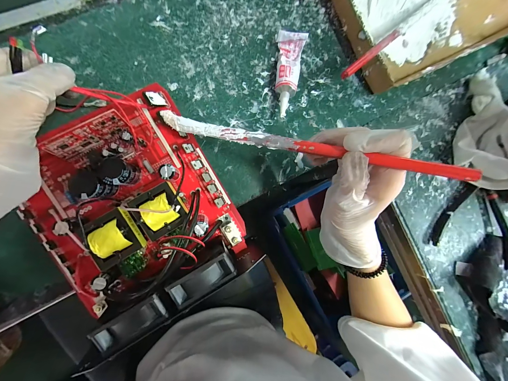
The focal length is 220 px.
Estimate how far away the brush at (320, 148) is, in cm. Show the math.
Opposite edges: (162, 119), (480, 178)
True span parallel to the image plane ≈ 27.5 cm
Apparent span = sqrt((480 - 162)^2 + (178 - 119)^2) = 323 px
Depth = focal length * true span / apparent span = 220 * 27.5 / 323 = 18.7 cm
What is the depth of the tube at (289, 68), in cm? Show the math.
Opposite edges: (293, 32), (282, 117)
True span parallel to the image plane ≈ 10.1 cm
Apparent span = sqrt((293 - 282)^2 + (117 - 32)^2) = 86 px
Depth = focal length * true span / apparent span = 220 * 10.1 / 86 = 25.8 cm
